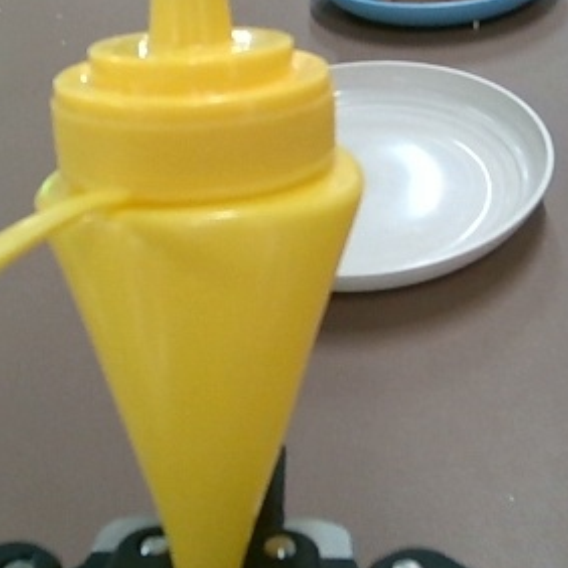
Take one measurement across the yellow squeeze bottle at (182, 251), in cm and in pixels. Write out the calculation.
Physical span ~ 4.1 cm
Endpoints: (70, 287), (360, 195)
Span in pixels = sqrt((360 - 70)**2 + (287 - 195)**2) = 304 px
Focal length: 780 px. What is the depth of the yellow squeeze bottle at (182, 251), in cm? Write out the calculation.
Depth = focal length * physical span / span in pixels = 780 * 4.1 / 304 = 10.5 cm
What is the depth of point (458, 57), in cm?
53.6
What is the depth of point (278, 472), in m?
0.14
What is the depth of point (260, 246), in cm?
9.9
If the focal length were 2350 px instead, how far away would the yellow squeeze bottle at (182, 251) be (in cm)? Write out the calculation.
Depth = focal length * physical span / span in pixels = 2350 * 4.1 / 304 = 31.7 cm
